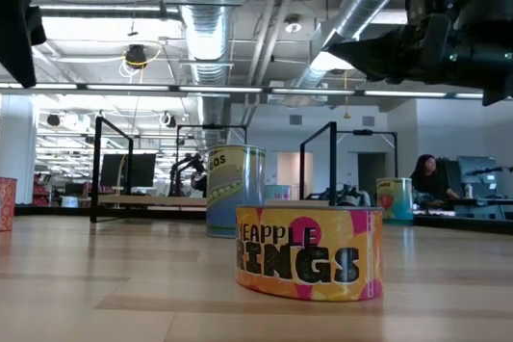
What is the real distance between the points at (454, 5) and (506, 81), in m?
0.114
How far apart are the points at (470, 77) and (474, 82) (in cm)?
1.1
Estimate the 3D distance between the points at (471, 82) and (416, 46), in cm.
10.9
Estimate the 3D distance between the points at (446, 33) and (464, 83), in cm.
11.5
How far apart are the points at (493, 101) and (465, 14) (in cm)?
11.6
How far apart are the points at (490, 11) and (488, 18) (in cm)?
1.0
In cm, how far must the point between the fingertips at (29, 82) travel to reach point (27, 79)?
0.6
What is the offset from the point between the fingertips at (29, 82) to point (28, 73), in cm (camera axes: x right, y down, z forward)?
0.3, -0.5, -0.6
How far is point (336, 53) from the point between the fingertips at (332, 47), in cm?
1.1
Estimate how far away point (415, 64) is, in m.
0.328
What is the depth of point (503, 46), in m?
0.370
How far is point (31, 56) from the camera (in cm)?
25.9
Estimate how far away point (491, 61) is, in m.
0.369
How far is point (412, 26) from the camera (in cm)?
41.3
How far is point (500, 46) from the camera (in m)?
0.370
